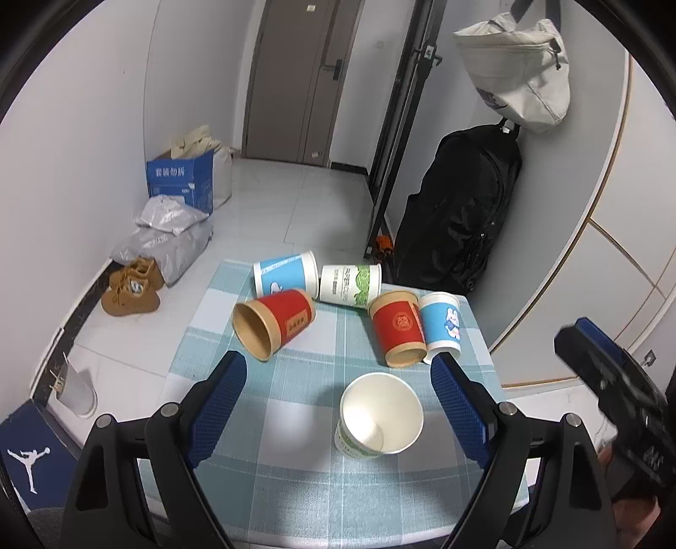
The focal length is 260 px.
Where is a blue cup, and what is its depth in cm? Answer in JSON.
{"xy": [292, 271], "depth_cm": 32.1}
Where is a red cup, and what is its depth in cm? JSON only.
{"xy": [268, 321], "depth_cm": 24.5}
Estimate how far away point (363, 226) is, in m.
1.46
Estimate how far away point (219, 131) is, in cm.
160.3
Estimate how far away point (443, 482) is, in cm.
19.4
